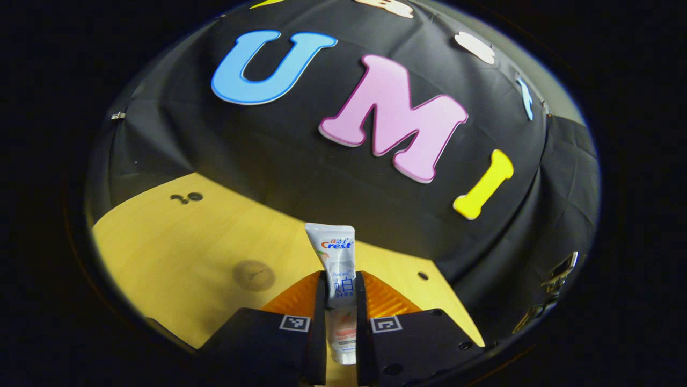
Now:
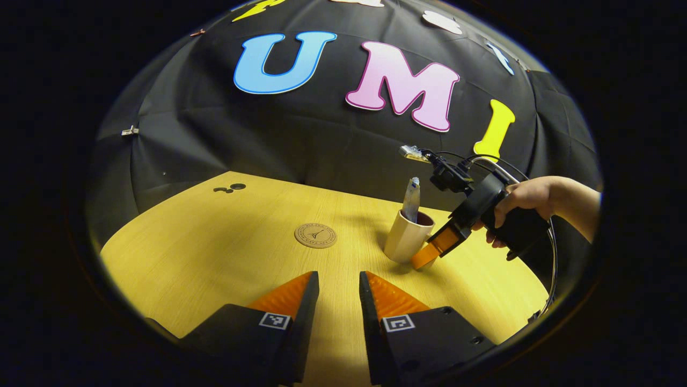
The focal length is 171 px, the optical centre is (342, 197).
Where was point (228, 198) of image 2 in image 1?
[182, 210]
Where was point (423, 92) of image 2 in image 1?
[416, 131]
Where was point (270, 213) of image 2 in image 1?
[213, 240]
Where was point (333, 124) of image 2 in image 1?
[300, 151]
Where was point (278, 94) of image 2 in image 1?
[248, 106]
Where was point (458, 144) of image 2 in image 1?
[438, 197]
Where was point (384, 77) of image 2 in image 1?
[374, 105]
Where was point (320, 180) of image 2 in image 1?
[278, 204]
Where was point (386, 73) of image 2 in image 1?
[379, 100]
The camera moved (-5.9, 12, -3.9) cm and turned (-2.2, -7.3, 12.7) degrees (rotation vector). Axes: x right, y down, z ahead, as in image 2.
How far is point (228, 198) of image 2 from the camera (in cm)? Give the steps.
Match in image 1: (182, 210)
Lens distortion: too large to triangulate
Depth ≈ 40.6 cm
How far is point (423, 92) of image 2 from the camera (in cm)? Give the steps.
Match in image 1: (416, 131)
Lens distortion: too large to triangulate
Depth ≈ 40.2 cm
